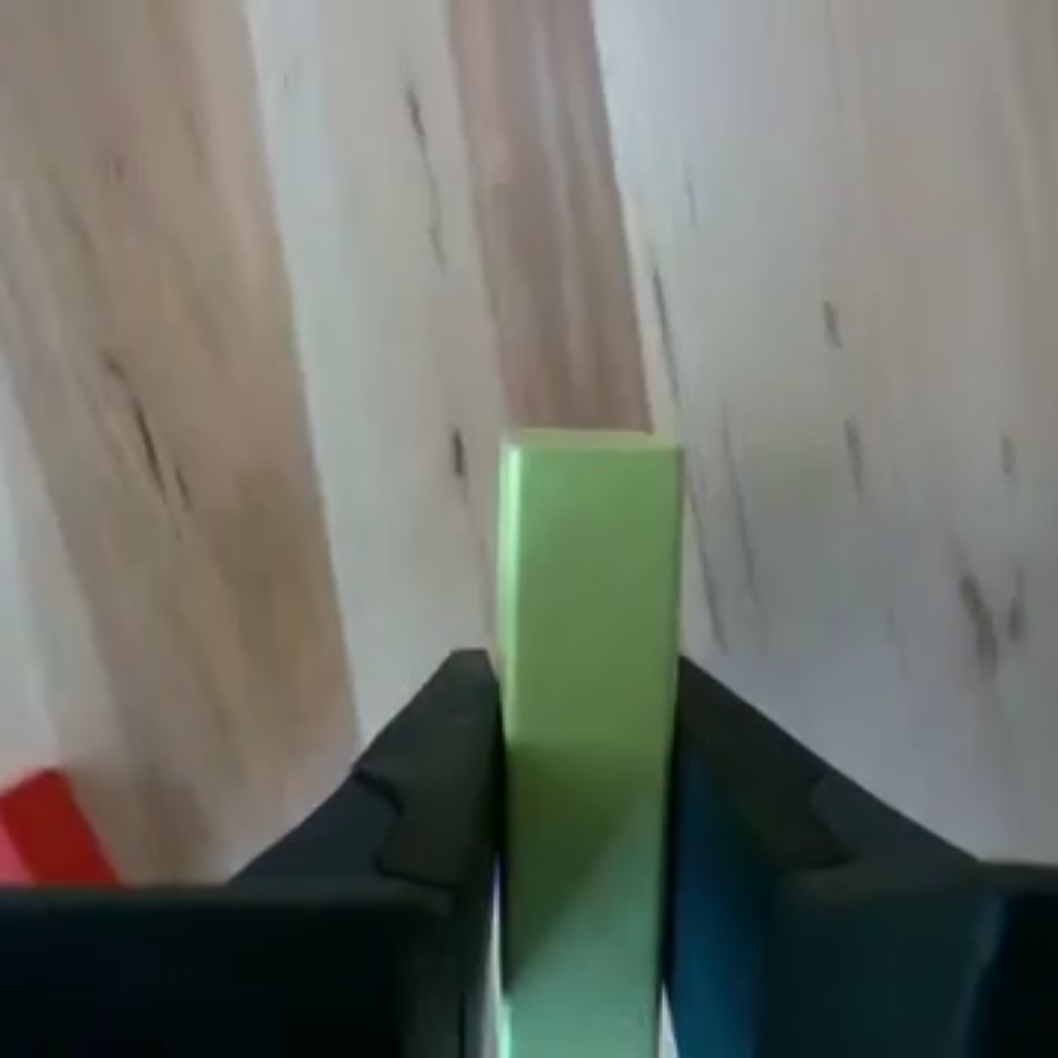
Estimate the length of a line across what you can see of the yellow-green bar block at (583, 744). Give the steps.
Physical size ≈ 1.4 cm
Edge pixels: (506, 744), (669, 744)
Size in the image = 669 − 506 = 163 px
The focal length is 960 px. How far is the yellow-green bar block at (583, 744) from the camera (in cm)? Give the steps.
Distance = focal length × physical size / size in the image = 960 × 1.4 / 163 = 8.2 cm
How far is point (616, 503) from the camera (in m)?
0.078
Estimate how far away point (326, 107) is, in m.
0.128
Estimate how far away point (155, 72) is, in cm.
13.1
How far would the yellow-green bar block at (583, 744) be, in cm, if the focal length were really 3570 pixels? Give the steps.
Distance = focal length × physical size / size in the image = 3570 × 1.4 / 163 = 30.7 cm
